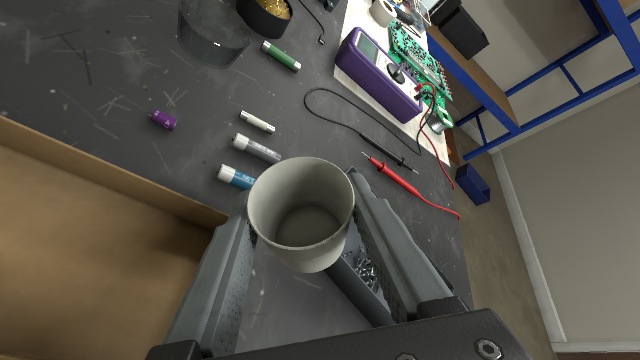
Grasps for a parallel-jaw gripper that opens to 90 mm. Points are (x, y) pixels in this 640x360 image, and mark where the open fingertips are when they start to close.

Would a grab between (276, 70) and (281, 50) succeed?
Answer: Yes

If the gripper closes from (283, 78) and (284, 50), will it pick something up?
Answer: Yes

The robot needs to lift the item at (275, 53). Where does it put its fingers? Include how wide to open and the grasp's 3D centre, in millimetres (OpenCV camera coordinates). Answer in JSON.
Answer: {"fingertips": [[248, 42], [306, 78]], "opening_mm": 88, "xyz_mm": [-54, -156, 369]}

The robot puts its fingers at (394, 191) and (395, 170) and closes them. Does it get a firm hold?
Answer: Yes

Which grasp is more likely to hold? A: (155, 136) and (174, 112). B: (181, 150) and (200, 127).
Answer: A

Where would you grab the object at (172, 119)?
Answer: [[153, 135], [172, 111]]

